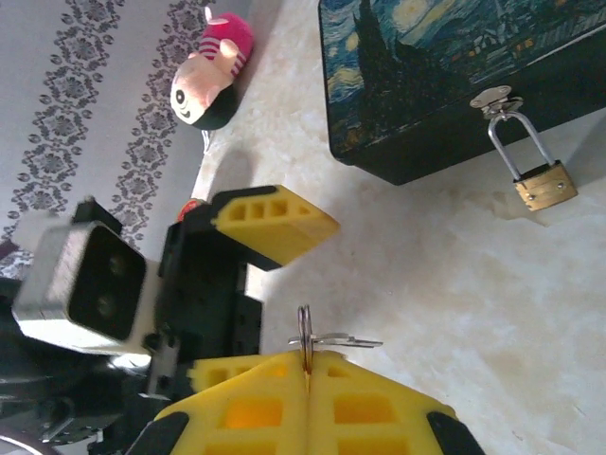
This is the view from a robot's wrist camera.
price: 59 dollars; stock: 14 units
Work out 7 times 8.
It's 56.
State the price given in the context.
The price is 59 dollars.
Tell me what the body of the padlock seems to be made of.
It seems to be made of brass-coloured metal.
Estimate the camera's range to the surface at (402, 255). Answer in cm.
33.3
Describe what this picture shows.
Yellow gripper fingers hold a ring with small keys above a pale surface, near a dark box with a painted lid, a padlock hanging from its clasp, and a plush toy by a patterned wall.
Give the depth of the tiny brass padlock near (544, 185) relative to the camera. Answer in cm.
24.3
